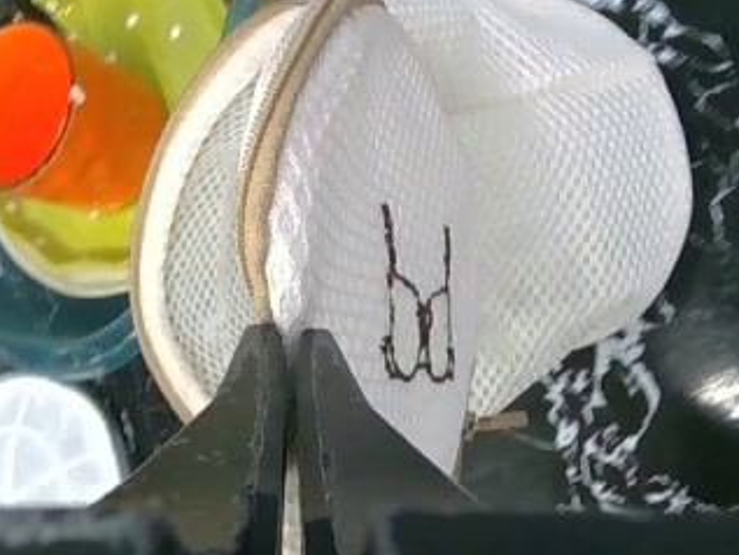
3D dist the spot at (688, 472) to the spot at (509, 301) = 206 mm
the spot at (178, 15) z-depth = 514 mm
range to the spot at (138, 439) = 514 mm
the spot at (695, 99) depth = 416 mm
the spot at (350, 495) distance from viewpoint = 83 mm
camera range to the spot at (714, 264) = 405 mm
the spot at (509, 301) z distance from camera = 235 mm
